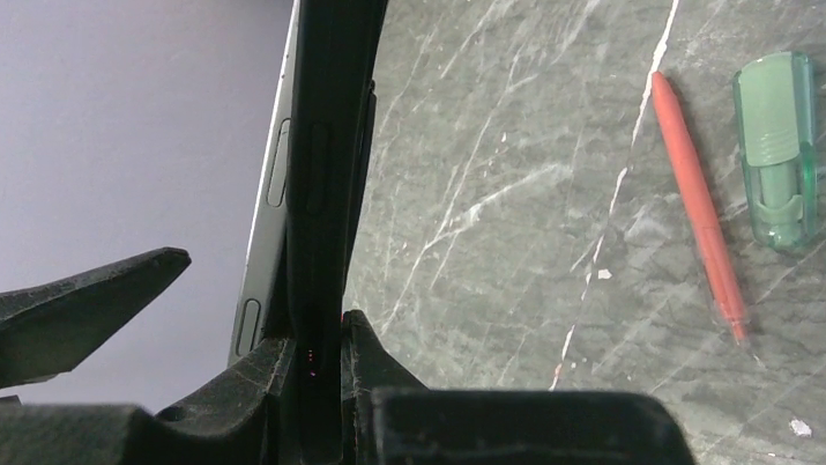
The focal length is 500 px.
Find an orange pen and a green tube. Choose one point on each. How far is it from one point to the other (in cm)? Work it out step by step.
Orange pen: at (679, 147), depth ≈ 25.3 cm
Green tube: at (775, 80), depth ≈ 21.7 cm
Offset in the image plane ≈ 2.8 cm
Depth offset = 25.3 - 21.7 = 3.6 cm
Total distance = √(offset in the image plane² + depth offset²) = √(2.8² + 3.6²) = 4.6 cm
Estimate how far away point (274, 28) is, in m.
0.681
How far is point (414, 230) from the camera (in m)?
0.466
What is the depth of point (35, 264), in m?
0.639
